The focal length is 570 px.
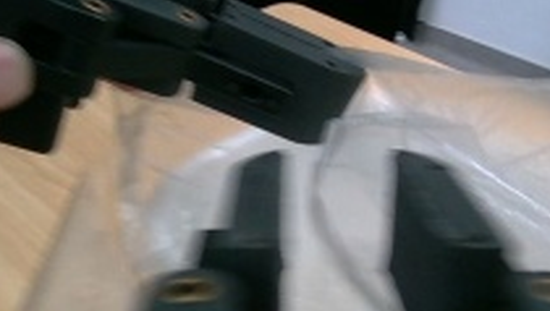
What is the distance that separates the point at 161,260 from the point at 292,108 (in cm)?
24.1

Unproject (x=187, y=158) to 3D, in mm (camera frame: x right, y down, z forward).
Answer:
(-68, 2, 447)

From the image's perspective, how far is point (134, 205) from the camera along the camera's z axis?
1.315 feet

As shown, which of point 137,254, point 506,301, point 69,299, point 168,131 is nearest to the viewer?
point 506,301

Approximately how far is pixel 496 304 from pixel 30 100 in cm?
11.3

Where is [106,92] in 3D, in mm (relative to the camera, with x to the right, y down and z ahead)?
(-153, -57, 522)

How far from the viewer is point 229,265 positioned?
74mm

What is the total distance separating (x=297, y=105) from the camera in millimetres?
144

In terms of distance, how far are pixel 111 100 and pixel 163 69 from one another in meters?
0.40

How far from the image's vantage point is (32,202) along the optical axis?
0.40 meters

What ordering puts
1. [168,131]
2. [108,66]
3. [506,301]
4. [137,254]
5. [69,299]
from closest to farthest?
[506,301] < [108,66] < [69,299] < [137,254] < [168,131]

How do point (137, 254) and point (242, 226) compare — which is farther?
point (137, 254)

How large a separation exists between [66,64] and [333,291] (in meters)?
0.26

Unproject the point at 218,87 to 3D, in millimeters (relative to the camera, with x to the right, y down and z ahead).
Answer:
(-13, -16, 138)

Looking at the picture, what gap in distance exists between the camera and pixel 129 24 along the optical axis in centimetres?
12.3

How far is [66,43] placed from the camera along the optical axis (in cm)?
11.7

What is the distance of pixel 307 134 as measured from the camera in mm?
149

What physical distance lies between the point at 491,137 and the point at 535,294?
44.4 cm

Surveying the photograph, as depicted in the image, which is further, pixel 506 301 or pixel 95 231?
pixel 95 231

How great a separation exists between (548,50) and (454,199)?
1.91 m

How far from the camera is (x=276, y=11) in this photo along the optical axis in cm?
68.9

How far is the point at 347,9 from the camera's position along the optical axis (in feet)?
5.63

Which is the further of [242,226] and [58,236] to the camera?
[58,236]
